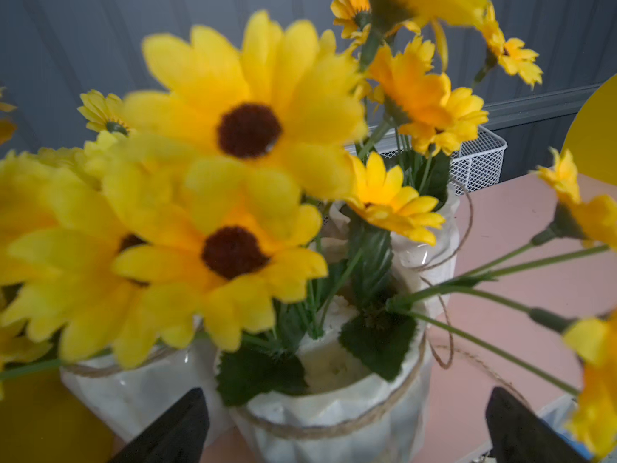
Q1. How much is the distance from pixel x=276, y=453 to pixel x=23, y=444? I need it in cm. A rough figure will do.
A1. 11 cm.

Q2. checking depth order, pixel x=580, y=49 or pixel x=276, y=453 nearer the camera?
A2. Pixel x=276, y=453.

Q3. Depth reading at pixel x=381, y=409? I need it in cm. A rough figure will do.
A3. 9 cm.

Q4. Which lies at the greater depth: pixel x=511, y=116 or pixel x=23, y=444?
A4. Pixel x=511, y=116.

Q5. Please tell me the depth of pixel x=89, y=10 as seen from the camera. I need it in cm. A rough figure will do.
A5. 28 cm.

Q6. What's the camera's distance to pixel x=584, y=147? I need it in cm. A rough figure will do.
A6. 30 cm.

